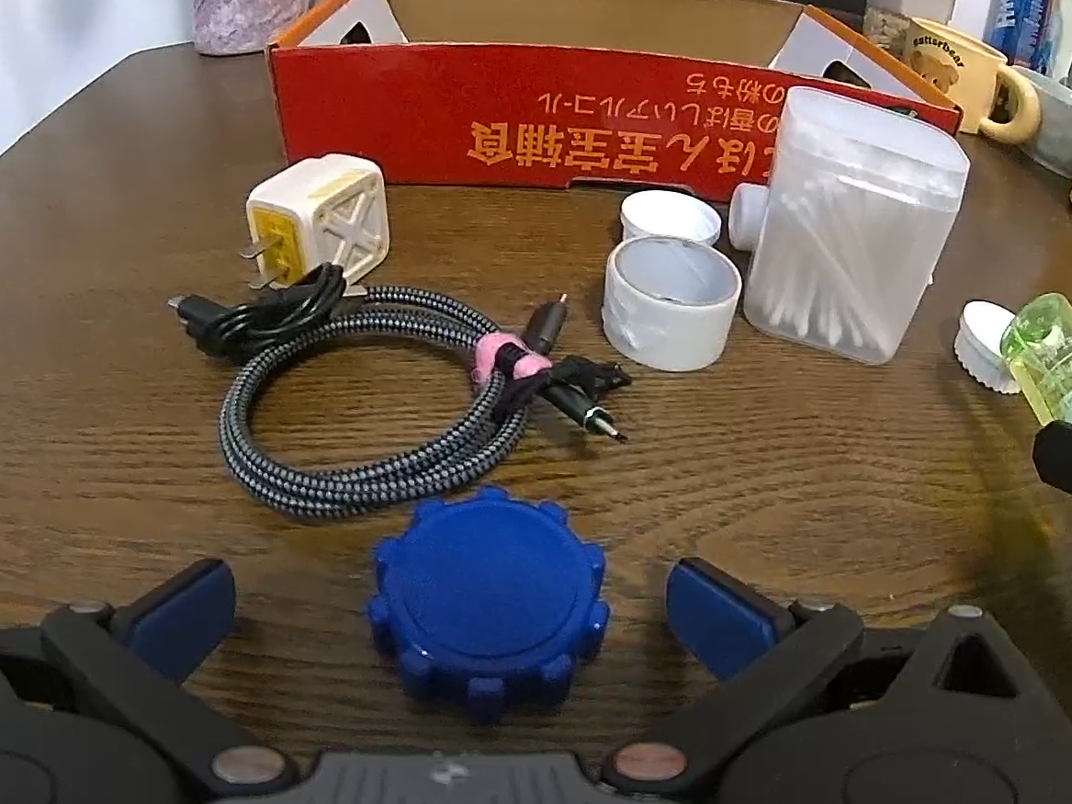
**A robot ignoring depth compares the image sizes of the tape roll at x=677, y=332 and the blue gear-edged round knob. Would it underestimate or overestimate the true size of the tape roll relative to the blue gear-edged round knob? Answer in JSON.**
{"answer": "underestimate"}

**If a radar at the camera scanned the scene, which of the tape roll or the blue gear-edged round knob would give the longer echo delay? Answer in JSON.**
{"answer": "the tape roll"}

**If each object's y is its pixel distance from the top edge of the image, which is nearer zero, the blue gear-edged round knob or the tape roll? Answer in JSON.**
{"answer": "the tape roll"}

**Someone meant to say 'the left one' of the blue gear-edged round knob and the tape roll, as the camera sees them, but said 'the right one' by mistake. Which did they intend, the tape roll or the blue gear-edged round knob? Answer in JSON.**
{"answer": "the blue gear-edged round knob"}

**If a cloth is pulled across the picture starting from the left edge, which gets covered first: the blue gear-edged round knob or the tape roll? Answer in JSON.**
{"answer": "the blue gear-edged round knob"}

